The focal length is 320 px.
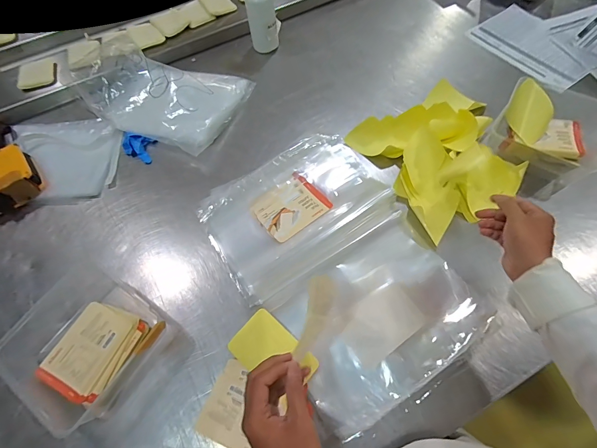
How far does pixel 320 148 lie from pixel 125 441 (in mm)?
609

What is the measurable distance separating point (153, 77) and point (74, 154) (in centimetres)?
25.2

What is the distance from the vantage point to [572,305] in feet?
1.138

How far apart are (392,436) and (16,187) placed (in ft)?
2.672

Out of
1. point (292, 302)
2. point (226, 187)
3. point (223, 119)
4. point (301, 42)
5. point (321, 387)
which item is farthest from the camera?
point (301, 42)

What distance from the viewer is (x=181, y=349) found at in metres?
0.522

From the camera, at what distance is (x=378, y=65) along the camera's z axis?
0.861 metres

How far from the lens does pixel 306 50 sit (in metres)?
0.886

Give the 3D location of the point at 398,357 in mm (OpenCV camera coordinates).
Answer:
(155, 206, 487)

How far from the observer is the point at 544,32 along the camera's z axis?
0.848 metres

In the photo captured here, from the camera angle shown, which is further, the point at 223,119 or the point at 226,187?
the point at 223,119

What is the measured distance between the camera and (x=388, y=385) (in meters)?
0.472

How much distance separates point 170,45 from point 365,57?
0.538m

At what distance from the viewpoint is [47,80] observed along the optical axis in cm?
77.7

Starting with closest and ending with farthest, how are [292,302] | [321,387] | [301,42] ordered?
[321,387], [292,302], [301,42]

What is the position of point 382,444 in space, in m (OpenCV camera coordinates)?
(0.116, 0.304, 0.435)

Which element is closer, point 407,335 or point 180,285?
point 407,335

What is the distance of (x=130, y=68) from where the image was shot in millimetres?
728

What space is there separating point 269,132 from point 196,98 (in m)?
0.188

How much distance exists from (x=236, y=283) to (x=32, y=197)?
0.483m

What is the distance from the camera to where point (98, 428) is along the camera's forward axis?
472mm

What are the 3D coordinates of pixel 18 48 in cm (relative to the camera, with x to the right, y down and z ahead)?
(-78.0, -48.8, 87.7)

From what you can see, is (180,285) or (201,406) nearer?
(201,406)
